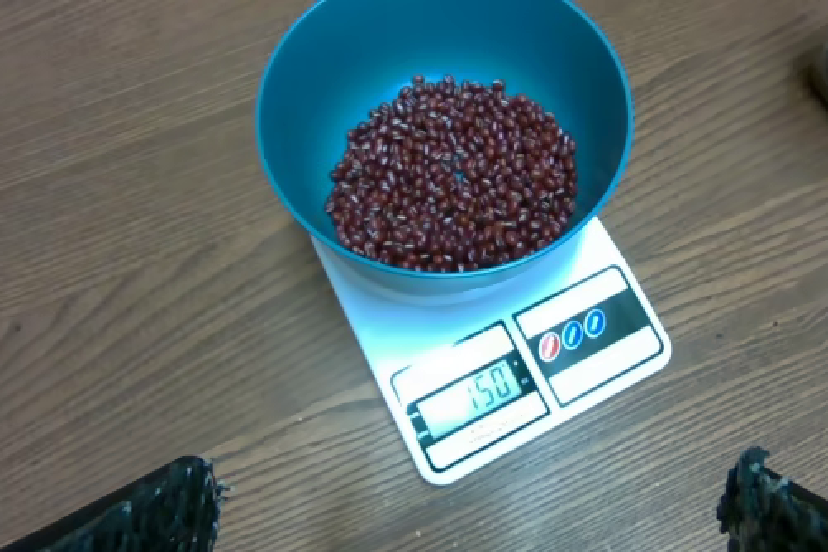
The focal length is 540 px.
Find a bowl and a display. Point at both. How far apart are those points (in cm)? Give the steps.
Bowl: pixel (352, 52), depth ~ 28.3 cm
Display: pixel (488, 389), depth ~ 28.5 cm
Difference across the image ~ 19.2 cm
Depth difference = 28.5 - 28.3 = 0.2 cm
Straight-line distance = sqrt(difference across the image**2 + depth difference**2) = sqrt(19.2**2 + 0.2**2) = 19.2 cm
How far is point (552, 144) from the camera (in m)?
0.290
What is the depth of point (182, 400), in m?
0.297
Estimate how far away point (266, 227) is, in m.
0.333
